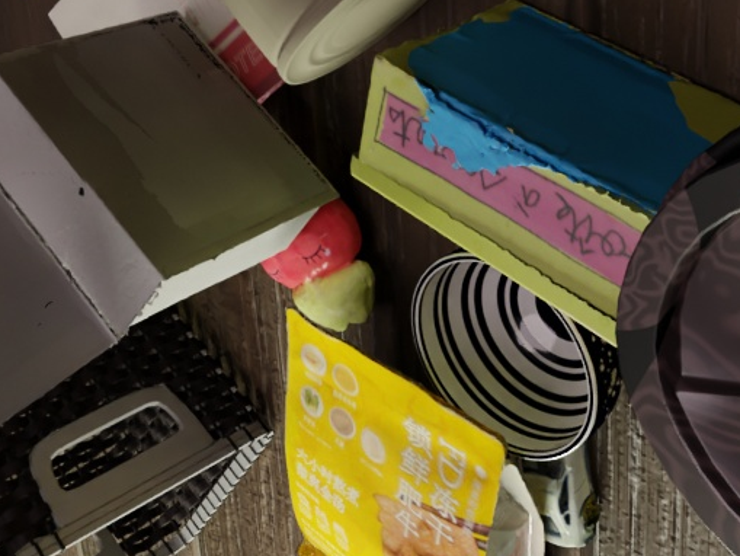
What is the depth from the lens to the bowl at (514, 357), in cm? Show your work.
Opposite edges: (412, 294), (602, 424)
Physical size parallel to the image plane ≈ 12.5 cm
Size in pixels = √((602 - 412)² + (424 - 294)²) = 230 px
Focal length ≈ 1330 px
Distance from the camera = focal length × physical size / size in pixels = 1330 × 12.5 / 230 = 72.3 cm
